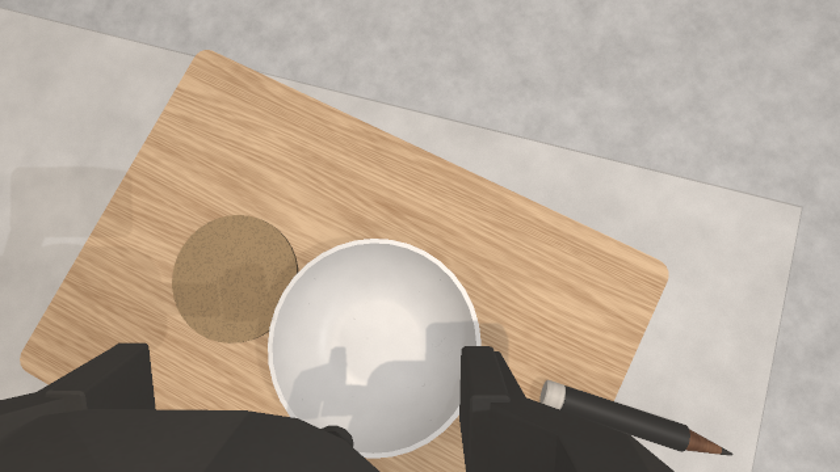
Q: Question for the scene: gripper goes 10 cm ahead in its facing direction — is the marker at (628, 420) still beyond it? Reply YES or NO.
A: YES
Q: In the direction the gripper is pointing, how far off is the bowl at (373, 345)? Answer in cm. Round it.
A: 21 cm
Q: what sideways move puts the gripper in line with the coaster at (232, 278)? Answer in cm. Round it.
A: Left 11 cm
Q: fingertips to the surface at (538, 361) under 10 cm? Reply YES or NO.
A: NO
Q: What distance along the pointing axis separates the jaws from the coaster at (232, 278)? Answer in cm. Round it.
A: 23 cm
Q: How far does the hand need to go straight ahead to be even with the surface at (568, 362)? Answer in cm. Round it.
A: 20 cm
